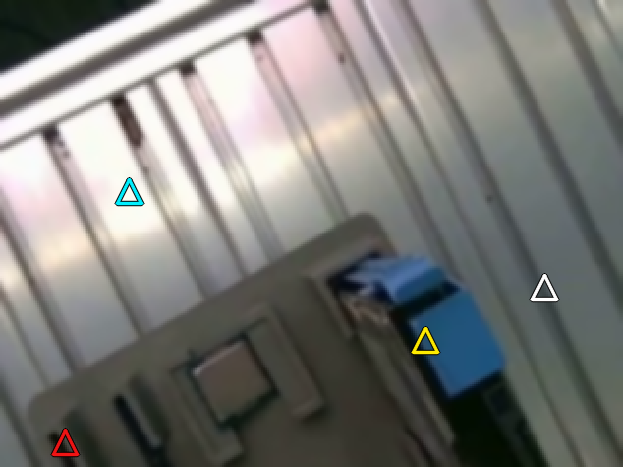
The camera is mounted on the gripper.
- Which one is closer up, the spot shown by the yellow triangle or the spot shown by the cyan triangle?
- In the depth comparison of the spot shown by the yellow triangle and the spot shown by the cyan triangle, the closer one is the spot shown by the yellow triangle.
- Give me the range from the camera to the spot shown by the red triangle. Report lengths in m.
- The spot shown by the red triangle has a depth from the camera of 0.314 metres.
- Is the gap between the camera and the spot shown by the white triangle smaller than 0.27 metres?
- no
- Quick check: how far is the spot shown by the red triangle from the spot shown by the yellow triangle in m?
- The distance of the spot shown by the red triangle from the spot shown by the yellow triangle is about 0.202 metres.
